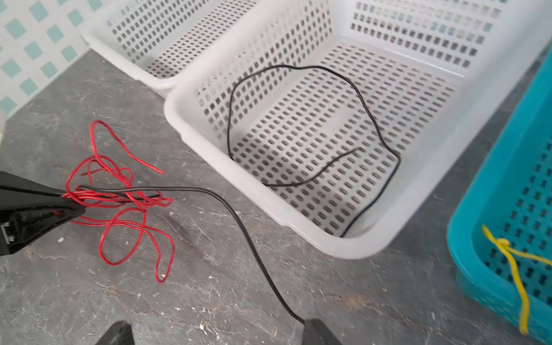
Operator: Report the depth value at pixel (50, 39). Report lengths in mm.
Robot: 576 mm or so.
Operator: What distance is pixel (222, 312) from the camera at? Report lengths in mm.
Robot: Around 301 mm.
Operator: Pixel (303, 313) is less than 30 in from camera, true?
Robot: yep
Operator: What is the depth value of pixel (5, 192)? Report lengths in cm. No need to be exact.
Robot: 22 cm.
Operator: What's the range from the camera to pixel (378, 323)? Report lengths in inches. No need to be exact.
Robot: That's 12 in.
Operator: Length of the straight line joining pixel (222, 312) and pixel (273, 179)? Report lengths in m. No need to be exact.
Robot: approx 0.16 m
